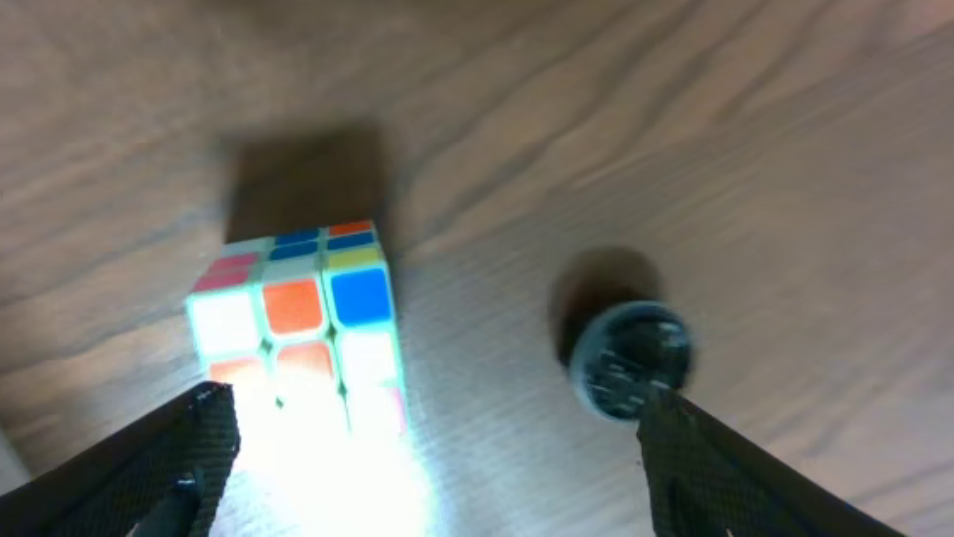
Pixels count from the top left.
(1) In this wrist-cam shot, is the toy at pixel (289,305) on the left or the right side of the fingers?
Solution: left
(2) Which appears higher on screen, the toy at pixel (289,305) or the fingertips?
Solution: the toy at pixel (289,305)
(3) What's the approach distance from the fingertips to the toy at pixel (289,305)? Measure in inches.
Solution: 2.3 inches
